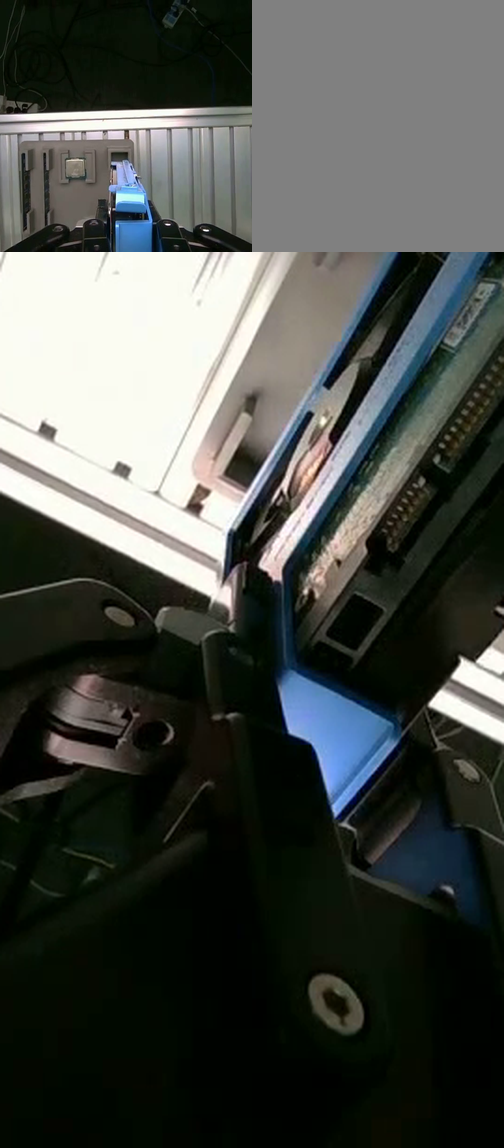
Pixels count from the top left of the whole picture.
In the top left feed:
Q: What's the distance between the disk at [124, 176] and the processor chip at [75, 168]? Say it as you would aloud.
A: twenty-one centimetres
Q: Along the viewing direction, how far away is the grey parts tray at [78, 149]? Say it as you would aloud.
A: thirty-seven centimetres
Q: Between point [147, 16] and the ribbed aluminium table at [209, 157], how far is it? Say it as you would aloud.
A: one hundred nine centimetres
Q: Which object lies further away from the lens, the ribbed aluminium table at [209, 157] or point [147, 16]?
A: point [147, 16]
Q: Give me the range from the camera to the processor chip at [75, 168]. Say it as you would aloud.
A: thirty-six centimetres
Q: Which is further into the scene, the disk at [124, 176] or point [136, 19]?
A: point [136, 19]
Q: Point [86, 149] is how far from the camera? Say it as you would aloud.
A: thirty-seven centimetres
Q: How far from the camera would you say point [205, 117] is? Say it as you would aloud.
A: forty centimetres
